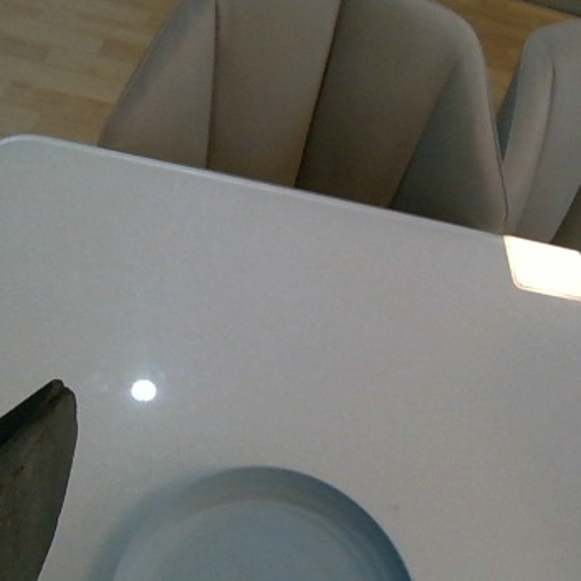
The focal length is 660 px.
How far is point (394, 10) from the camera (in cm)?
74.0
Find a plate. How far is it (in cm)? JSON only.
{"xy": [260, 570], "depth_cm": 43.3}
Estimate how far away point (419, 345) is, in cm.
63.9
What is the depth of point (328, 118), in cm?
78.2
